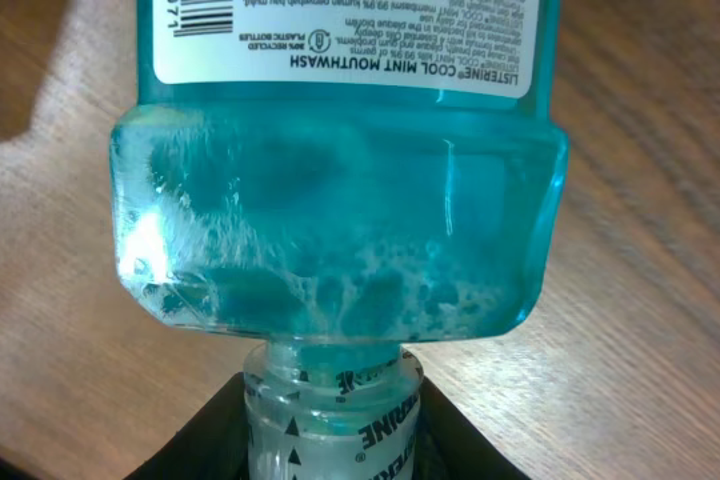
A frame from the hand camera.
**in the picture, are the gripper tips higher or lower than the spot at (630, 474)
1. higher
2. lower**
1.

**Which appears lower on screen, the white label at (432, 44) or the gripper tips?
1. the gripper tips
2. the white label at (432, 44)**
1.

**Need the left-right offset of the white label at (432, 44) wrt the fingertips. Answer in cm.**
1.5 centimeters right

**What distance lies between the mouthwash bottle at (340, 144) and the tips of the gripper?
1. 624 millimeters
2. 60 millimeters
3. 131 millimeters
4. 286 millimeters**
2.

